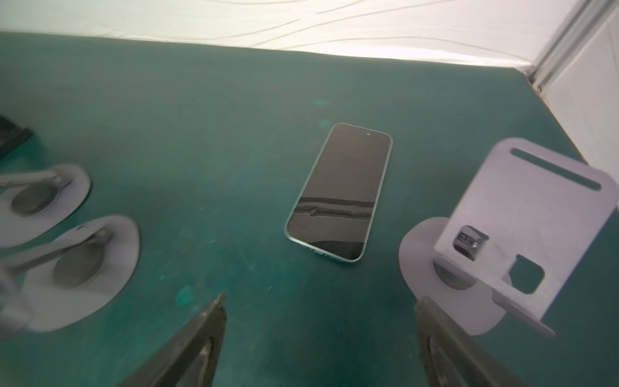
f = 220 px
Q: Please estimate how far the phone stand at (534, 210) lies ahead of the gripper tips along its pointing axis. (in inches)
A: Roughly 1.4 in.
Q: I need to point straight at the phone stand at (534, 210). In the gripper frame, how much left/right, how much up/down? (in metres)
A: The alignment correction needed for the phone stand at (534, 210) in the end effector's frame is 0.116 m to the right and 0.024 m up.
